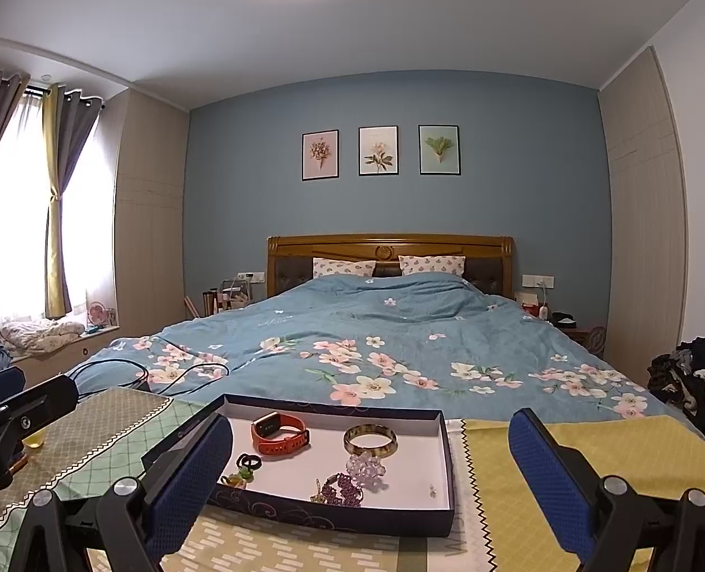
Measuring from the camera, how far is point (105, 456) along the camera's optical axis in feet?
0.965

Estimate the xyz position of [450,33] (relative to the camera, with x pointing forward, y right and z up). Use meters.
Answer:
(1.767, 0.618, 1.723)

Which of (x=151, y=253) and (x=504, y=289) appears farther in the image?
(x=151, y=253)

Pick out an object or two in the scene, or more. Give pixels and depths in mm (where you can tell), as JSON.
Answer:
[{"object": "orange-red watch band", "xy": [280, 432]}, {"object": "green charm", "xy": [238, 476], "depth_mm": 285}, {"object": "purple bead flower", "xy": [366, 469], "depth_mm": 297}, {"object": "tortoiseshell bangle", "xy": [369, 439]}]

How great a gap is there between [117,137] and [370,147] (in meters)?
2.027

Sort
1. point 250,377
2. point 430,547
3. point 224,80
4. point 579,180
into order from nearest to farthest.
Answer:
1. point 430,547
2. point 250,377
3. point 579,180
4. point 224,80

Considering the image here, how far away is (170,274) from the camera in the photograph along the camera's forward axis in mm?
2752

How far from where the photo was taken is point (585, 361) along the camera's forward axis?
0.872 m

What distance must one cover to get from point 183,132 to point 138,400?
3108 millimetres

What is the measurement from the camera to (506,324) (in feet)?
4.487

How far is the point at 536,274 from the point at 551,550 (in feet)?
8.012

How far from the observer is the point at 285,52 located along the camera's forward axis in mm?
2063

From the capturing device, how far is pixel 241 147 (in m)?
2.709

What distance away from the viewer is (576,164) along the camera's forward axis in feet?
6.954

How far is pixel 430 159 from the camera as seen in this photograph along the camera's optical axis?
2.383 meters

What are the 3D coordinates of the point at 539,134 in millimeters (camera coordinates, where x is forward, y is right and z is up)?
(2171, 1410, 1215)

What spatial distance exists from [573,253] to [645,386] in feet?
3.704

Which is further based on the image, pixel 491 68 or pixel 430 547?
pixel 491 68
